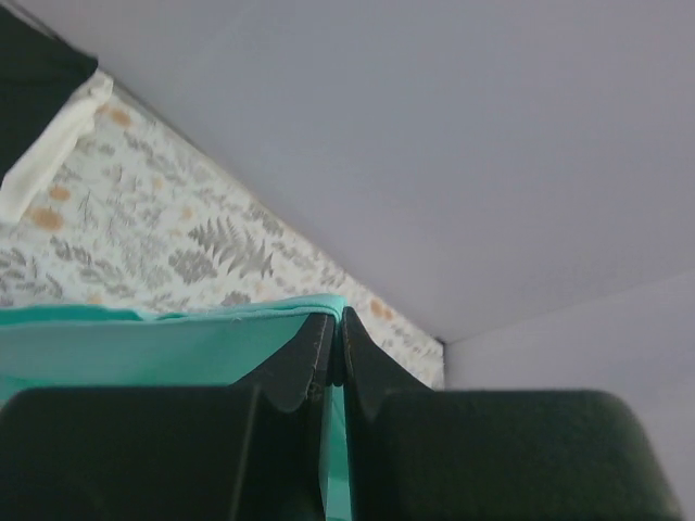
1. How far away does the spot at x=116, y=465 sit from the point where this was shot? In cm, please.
Depth: 2.9 centimeters.
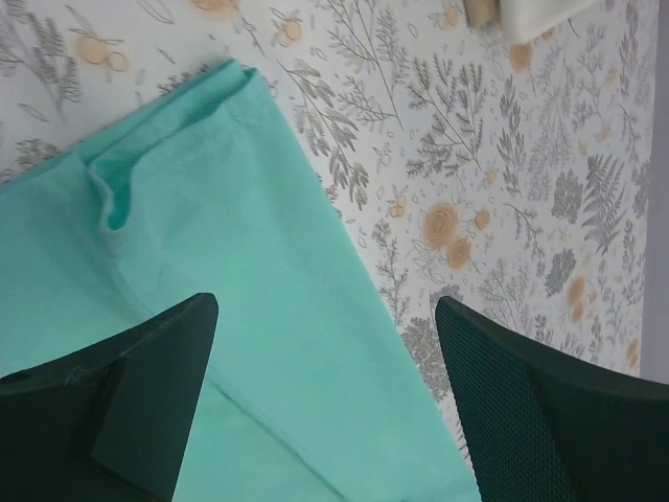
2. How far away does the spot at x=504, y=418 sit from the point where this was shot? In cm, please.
Depth: 9.0 centimeters.
